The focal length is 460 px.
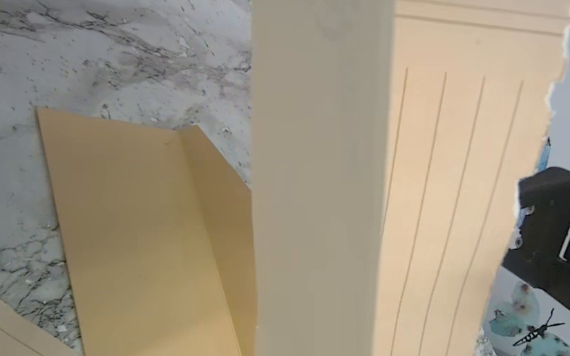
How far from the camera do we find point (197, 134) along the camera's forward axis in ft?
1.38

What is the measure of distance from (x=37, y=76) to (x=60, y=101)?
0.067 ft

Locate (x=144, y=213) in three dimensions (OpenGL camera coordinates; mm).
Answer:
(-101, -26, -360)

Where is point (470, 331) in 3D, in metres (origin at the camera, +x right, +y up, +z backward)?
(0.075, -0.058, -0.176)

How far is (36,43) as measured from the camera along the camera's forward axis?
368mm

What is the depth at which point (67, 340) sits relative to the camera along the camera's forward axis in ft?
0.94

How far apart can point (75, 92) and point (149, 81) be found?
0.07 m

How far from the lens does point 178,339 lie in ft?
1.08

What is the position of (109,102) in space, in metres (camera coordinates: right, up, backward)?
(-0.133, 0.054, -0.388)

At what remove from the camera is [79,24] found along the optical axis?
40.5 cm

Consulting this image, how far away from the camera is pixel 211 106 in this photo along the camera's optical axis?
18.53 inches

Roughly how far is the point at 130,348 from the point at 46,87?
18.2cm

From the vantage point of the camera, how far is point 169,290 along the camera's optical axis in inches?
13.56

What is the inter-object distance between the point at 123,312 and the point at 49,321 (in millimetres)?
43

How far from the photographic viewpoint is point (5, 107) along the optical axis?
0.33m

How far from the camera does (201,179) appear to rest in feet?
1.32
